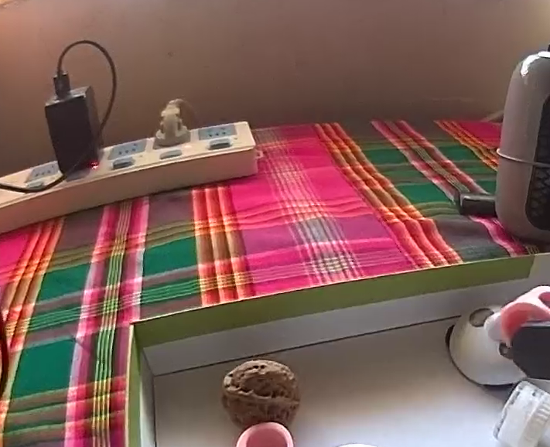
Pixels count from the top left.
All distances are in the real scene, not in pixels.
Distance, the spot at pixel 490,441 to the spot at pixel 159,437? 141 mm
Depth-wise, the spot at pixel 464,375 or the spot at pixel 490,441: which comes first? the spot at pixel 490,441
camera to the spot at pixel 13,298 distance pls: 285 mm
